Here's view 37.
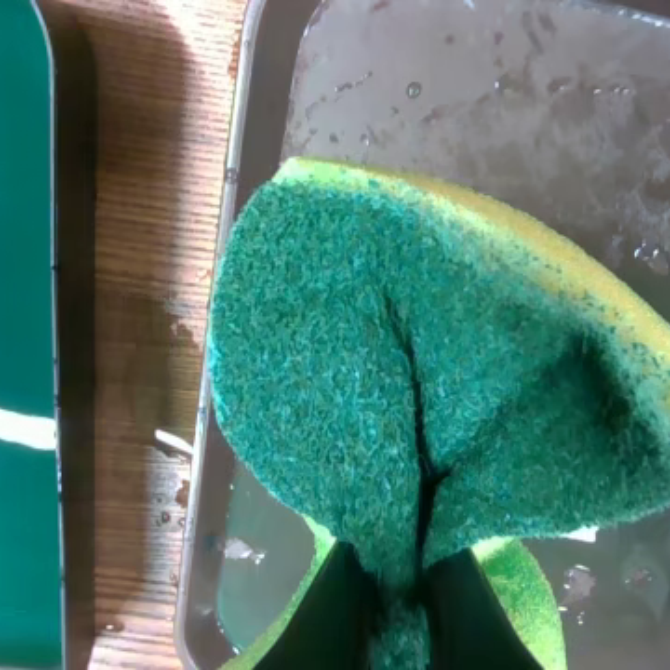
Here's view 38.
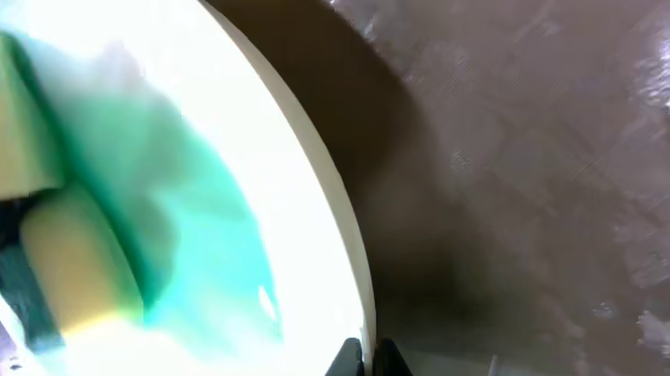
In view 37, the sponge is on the right.
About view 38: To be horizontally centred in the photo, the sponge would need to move right.
